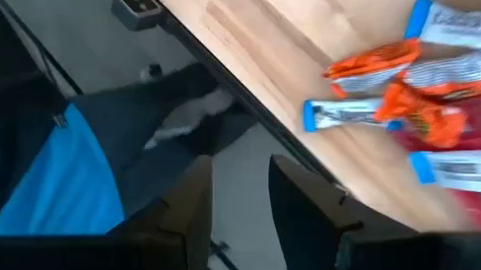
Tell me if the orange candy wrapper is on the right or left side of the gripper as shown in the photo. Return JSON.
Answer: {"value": "right"}
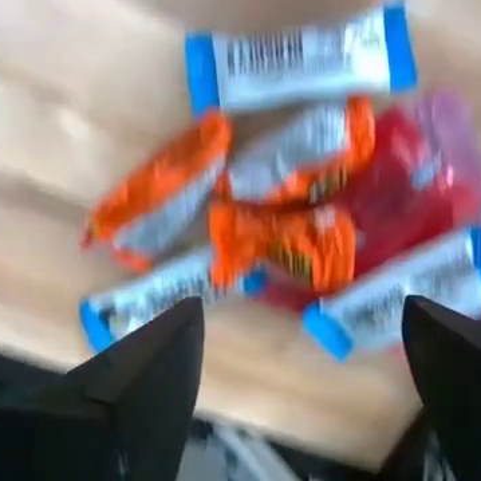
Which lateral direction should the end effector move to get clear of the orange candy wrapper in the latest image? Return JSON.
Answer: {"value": "right"}
